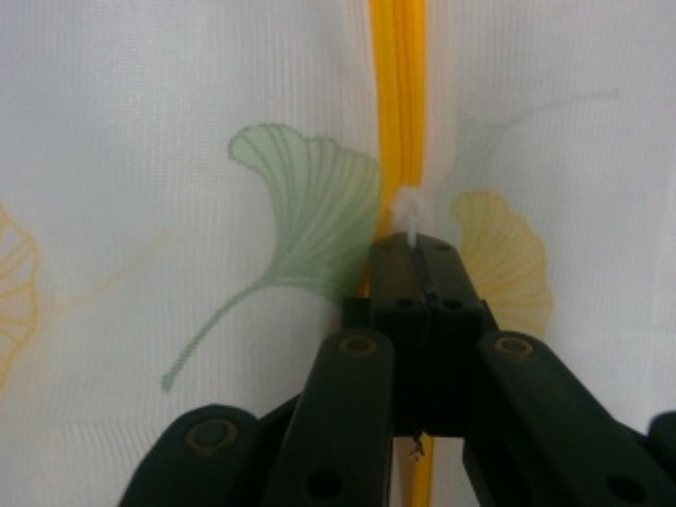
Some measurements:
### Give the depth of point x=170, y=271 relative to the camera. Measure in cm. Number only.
11.6

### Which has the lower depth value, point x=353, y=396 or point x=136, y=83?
point x=353, y=396

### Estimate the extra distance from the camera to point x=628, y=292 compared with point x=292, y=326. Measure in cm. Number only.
2.9

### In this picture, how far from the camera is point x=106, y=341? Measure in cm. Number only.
11.4

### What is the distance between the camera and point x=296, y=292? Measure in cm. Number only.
10.5

